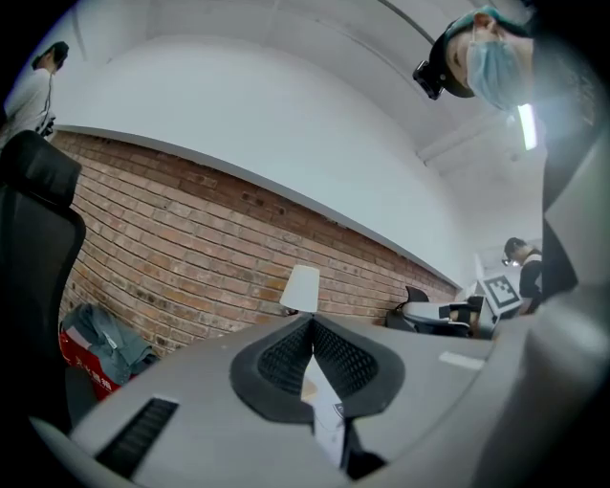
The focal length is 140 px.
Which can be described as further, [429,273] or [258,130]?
[429,273]

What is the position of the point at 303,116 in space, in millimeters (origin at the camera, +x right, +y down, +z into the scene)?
(-10, -768, 701)

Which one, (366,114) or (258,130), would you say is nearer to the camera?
(258,130)

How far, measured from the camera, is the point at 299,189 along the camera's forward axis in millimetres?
615

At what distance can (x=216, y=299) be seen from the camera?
0.543 m

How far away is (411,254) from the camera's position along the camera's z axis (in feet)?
3.030

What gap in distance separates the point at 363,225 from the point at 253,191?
59.6 centimetres

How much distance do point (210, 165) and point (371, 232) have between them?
0.892 meters

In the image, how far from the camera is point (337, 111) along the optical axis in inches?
33.40

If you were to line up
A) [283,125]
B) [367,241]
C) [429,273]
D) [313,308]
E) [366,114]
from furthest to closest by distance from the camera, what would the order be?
[429,273] → [366,114] → [367,241] → [283,125] → [313,308]

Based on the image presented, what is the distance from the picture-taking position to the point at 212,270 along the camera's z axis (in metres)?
0.557

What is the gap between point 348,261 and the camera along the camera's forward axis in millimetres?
841

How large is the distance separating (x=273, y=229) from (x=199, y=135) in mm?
564

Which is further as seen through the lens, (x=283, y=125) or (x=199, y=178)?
(x=283, y=125)

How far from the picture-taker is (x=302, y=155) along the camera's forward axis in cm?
64.8

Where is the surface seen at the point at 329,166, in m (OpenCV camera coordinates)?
(0.128, -0.406, 0.702)

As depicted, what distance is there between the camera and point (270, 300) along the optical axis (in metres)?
0.633

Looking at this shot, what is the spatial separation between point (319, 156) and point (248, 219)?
0.490 m

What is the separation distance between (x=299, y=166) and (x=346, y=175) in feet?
0.918

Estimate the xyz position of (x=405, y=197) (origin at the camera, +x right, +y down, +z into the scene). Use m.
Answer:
(0.803, -0.370, 0.984)

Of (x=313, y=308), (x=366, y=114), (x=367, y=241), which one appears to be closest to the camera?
(x=313, y=308)

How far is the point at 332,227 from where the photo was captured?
0.828 meters

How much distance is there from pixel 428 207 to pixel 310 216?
1.315 meters
